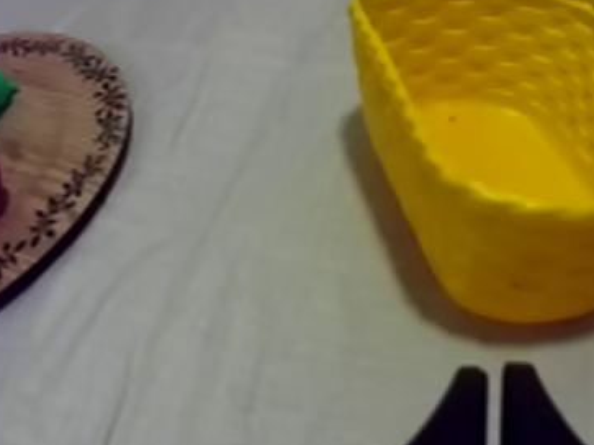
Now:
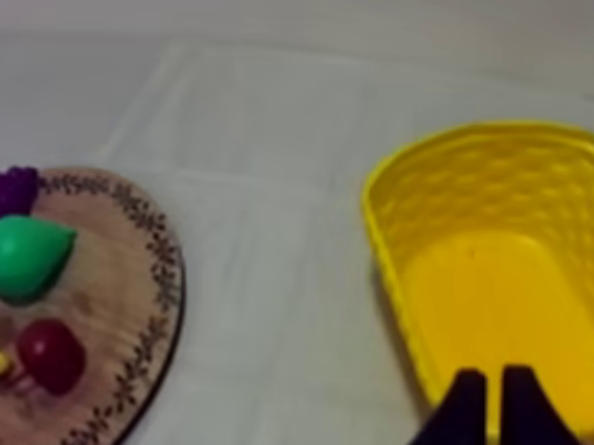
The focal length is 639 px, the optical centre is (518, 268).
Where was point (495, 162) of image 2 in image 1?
[485, 17]
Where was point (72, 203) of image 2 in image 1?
[18, 63]
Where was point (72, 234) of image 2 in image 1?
[13, 90]
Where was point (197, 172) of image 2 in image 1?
[157, 43]
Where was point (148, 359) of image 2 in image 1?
[77, 193]
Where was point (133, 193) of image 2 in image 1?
[86, 52]
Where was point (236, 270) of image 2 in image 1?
[190, 122]
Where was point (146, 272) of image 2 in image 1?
[90, 116]
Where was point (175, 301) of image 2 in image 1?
[118, 141]
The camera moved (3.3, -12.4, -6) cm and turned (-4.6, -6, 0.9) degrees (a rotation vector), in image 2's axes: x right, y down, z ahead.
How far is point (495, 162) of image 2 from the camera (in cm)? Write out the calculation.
Same point in image 1: (485, 17)
Lens distortion: too large to triangulate
Depth ≈ 44.6 cm
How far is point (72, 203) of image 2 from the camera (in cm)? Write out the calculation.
Same point in image 1: (18, 63)
Lens distortion: too large to triangulate
Depth ≈ 43.7 cm
